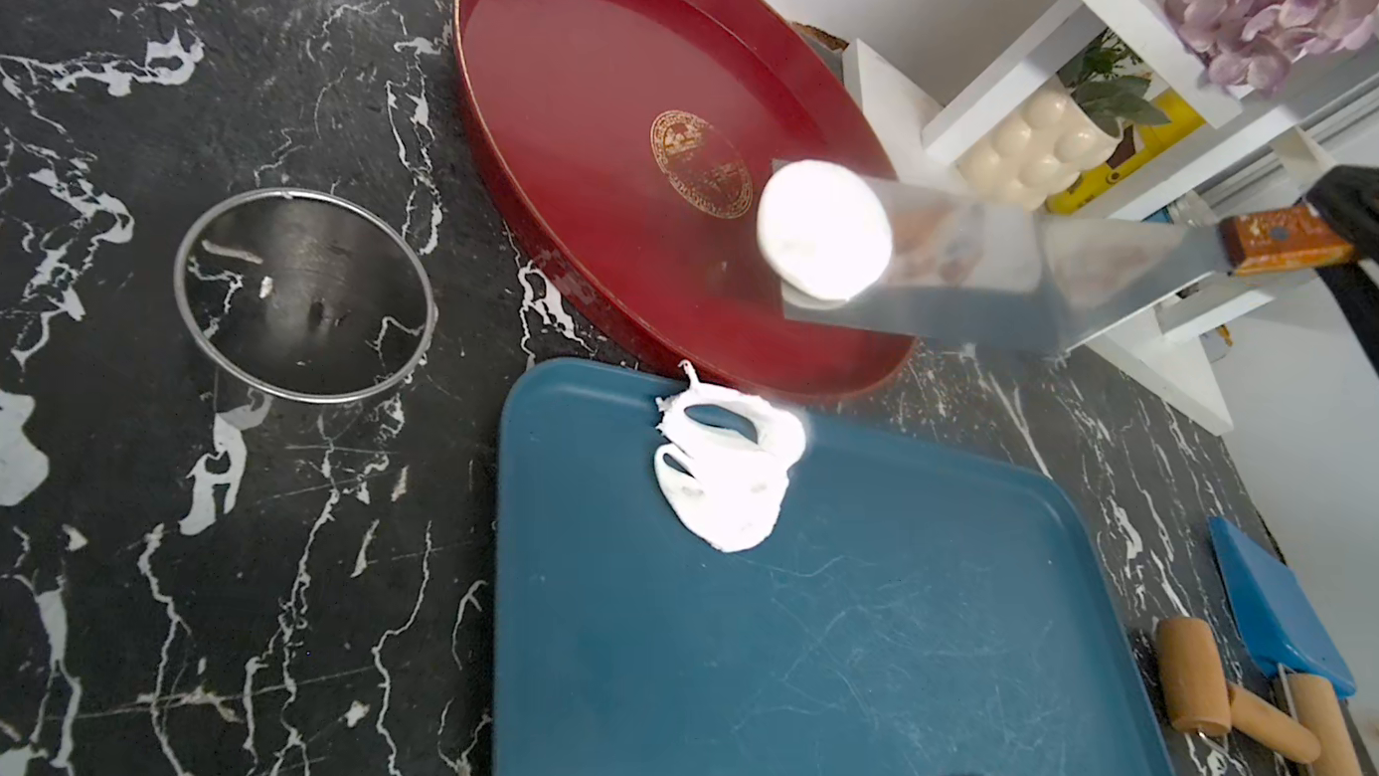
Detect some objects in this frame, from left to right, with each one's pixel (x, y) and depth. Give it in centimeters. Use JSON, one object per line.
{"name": "white cream", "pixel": [728, 487], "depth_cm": 28.7}
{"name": "white cream", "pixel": [821, 228], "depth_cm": 27.6}
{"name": "white bubble vase", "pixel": [1040, 149], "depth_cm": 49.8}
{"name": "blue plastic scraper", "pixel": [1279, 626], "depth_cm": 47.9}

